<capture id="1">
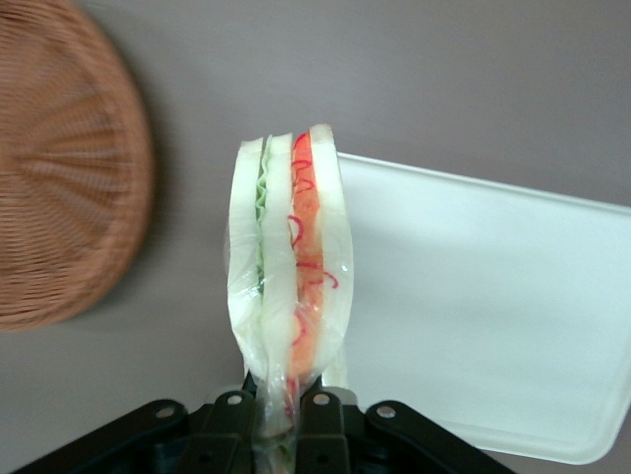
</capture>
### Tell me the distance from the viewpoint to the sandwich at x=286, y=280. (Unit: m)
Roughly 0.146 meters from the viewpoint.

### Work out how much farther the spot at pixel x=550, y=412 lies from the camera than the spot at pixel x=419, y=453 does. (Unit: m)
Approximately 0.300 meters.

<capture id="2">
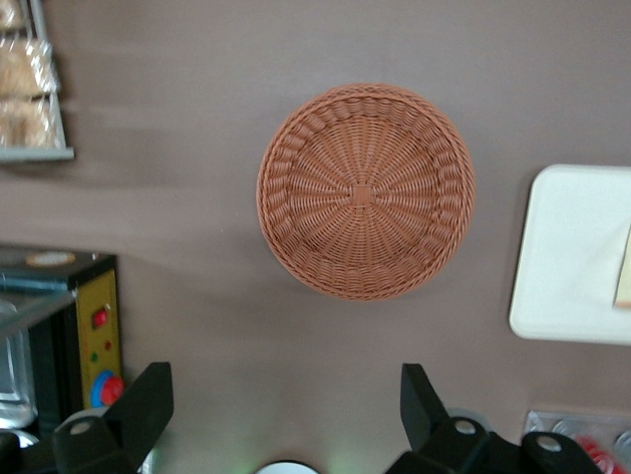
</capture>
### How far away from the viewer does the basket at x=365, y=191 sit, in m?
0.562 meters from the camera.

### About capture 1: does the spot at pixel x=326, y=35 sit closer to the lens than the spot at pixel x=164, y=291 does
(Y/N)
Y

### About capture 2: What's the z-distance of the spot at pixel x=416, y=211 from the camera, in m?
It's 0.565 meters away.

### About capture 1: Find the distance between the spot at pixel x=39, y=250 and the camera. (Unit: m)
About 0.355 meters from the camera.

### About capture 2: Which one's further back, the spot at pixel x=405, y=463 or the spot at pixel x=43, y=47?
The spot at pixel x=43, y=47.

